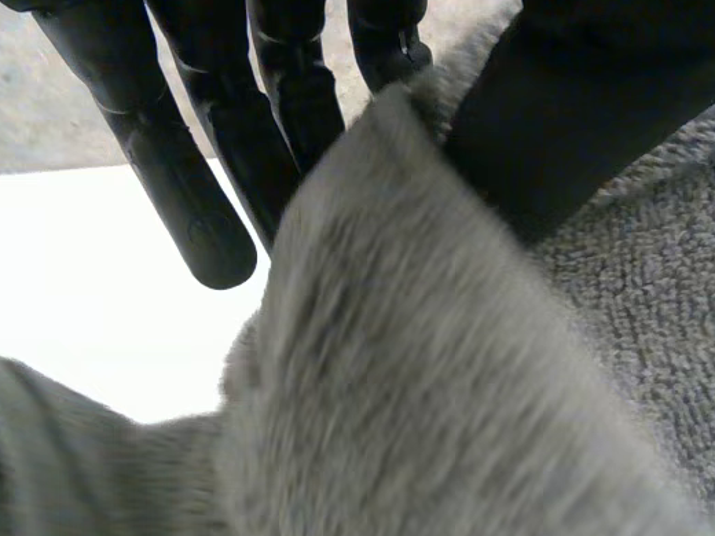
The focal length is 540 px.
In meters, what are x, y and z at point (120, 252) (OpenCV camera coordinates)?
(-0.200, -0.013, 0.459)

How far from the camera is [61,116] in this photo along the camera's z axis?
591 millimetres

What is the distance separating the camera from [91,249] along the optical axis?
1.512 ft

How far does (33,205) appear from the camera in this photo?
0.527 meters

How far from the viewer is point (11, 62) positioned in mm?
554

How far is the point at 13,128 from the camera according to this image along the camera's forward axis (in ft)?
1.897

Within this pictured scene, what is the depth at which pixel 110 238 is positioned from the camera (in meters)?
0.479

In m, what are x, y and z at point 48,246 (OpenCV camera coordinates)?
(-0.260, -0.018, 0.458)

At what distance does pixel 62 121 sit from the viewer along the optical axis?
594mm

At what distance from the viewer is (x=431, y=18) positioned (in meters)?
0.711

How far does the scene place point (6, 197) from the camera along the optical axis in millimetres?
538

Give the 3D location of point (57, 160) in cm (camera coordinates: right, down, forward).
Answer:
(-33.5, -12.0, 60.7)
